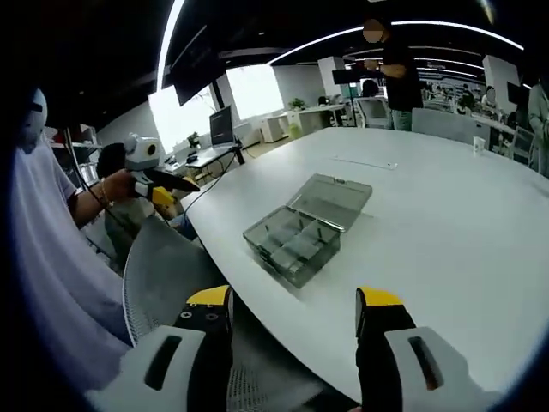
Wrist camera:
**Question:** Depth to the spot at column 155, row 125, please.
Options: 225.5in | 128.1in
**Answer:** 128.1in

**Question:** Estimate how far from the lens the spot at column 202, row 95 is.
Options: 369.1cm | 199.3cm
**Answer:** 369.1cm

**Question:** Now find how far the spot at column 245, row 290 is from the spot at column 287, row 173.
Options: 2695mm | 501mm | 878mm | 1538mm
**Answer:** 501mm

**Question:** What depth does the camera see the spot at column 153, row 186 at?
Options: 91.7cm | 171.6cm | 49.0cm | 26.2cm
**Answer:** 26.2cm

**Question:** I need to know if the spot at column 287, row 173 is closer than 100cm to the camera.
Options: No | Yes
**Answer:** Yes

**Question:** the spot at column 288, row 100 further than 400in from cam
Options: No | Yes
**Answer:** No

